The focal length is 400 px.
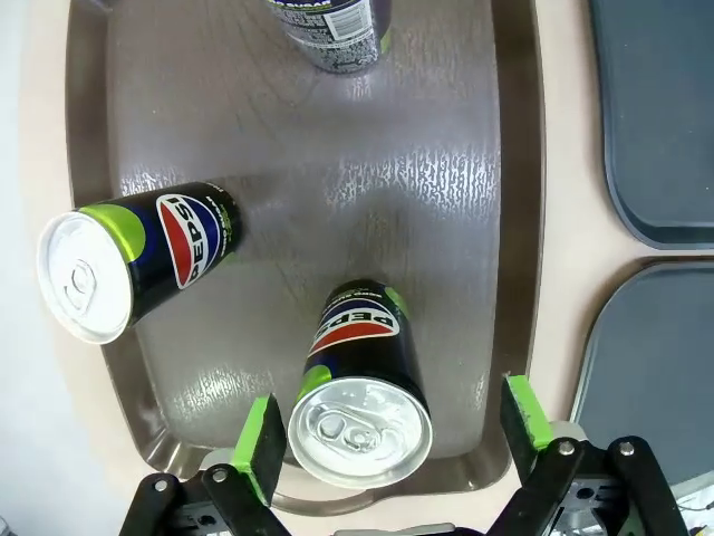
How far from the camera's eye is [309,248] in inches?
9.42

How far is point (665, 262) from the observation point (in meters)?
0.23

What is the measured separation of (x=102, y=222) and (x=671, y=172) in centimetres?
32.1

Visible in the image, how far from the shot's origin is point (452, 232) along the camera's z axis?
0.759ft

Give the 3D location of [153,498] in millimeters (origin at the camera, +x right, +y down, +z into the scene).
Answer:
(-61, 68, 98)

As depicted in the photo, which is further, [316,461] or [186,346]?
[186,346]

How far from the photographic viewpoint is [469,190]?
224 millimetres

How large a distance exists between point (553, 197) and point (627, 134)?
0.07 metres

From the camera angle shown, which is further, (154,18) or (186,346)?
(186,346)

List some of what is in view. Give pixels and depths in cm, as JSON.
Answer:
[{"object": "can", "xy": [364, 412], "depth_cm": 12.9}]

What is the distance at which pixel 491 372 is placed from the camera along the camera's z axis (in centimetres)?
25.6

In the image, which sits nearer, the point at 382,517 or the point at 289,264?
the point at 289,264

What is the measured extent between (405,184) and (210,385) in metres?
0.19

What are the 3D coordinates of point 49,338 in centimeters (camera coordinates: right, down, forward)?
(-26.9, 5.7, 27.9)

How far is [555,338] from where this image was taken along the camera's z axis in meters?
0.25

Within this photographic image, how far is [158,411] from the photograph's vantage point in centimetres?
28.4

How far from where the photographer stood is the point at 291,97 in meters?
0.21

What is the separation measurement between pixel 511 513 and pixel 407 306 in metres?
0.17
